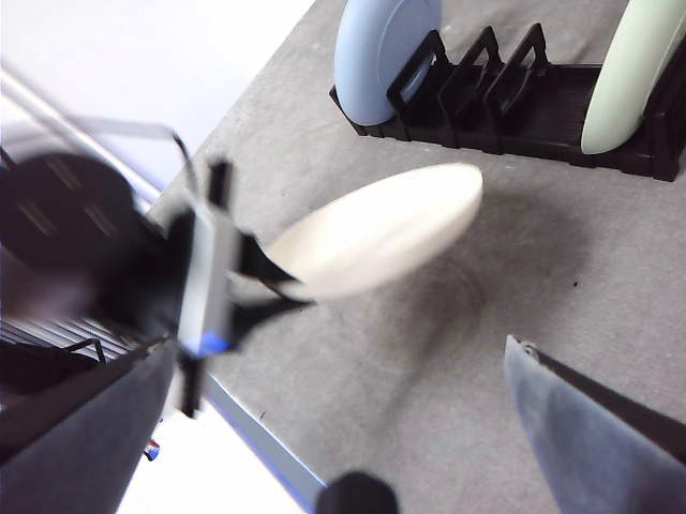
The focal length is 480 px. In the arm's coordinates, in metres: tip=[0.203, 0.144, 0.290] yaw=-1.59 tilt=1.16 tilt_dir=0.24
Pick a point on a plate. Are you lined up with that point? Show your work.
Plate: at (377, 232)
Spot straight below the gripper: below the picture
Gap right in the picture ≈ -0.060 m
Gap up in the picture ≈ 0.199 m
Picture right, in the arm's axes = (cos(yaw), sin(yaw)) = (cos(-1.59), sin(-1.59)) = (-0.019, -1.000)
Picture up, in the arm's axes = (-sin(yaw), cos(yaw)) = (1.000, -0.019)
Move = gap right × picture right + gap up × picture up = -0.060 × (-0.019, -1.000) + 0.199 × (1.000, -0.019) = (0.200, 0.056) m
Target = tip + move = (0.203, 0.144) + (0.200, 0.056) = (0.403, 0.200) m
Length of the move = √(0.200² + 0.056²) = 0.208 m
Lined up (within 0.02 m)? 0.208 ≥ 0.02, so no
